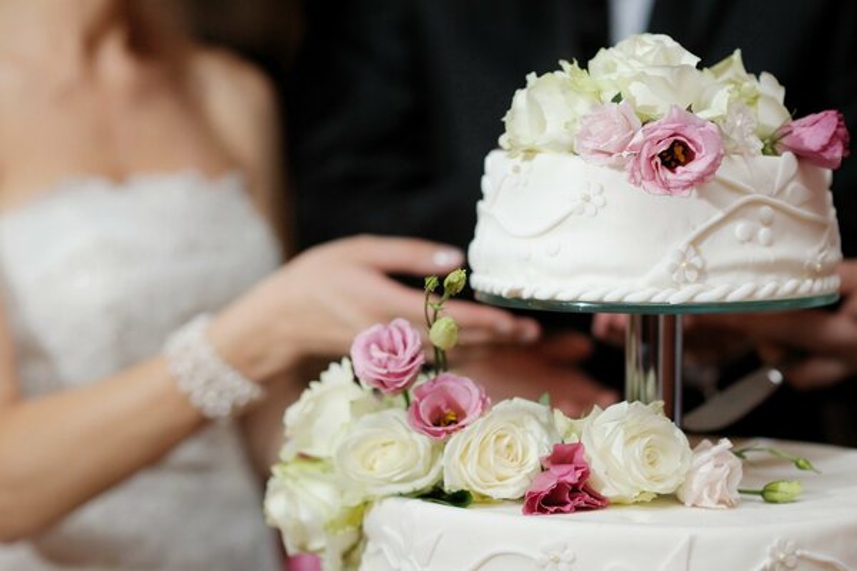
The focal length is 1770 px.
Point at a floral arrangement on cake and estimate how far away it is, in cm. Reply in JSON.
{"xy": [666, 114], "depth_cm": 88.9}
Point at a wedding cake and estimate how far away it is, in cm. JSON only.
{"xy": [657, 186], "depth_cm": 89.9}
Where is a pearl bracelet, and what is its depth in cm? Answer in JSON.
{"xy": [207, 373], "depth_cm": 132.8}
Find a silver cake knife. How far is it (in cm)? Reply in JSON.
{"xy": [733, 401], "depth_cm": 110.5}
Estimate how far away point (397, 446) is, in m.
0.914
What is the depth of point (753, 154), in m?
0.926
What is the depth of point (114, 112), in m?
1.537
